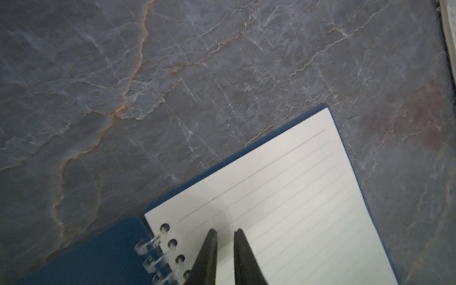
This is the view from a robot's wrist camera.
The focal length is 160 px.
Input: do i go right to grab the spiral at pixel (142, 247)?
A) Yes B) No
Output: B) No
